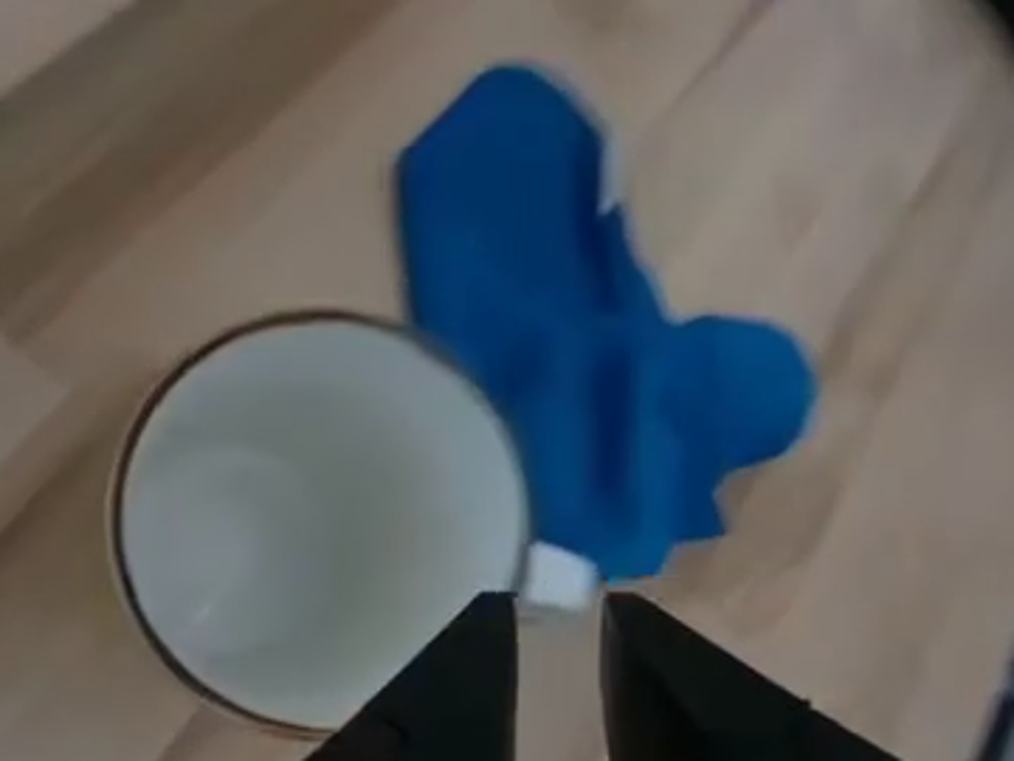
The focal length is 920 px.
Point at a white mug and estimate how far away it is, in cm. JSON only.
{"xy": [319, 491], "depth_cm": 19.4}
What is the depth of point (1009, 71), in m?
0.57
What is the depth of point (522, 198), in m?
0.37
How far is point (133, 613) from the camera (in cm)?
17.4
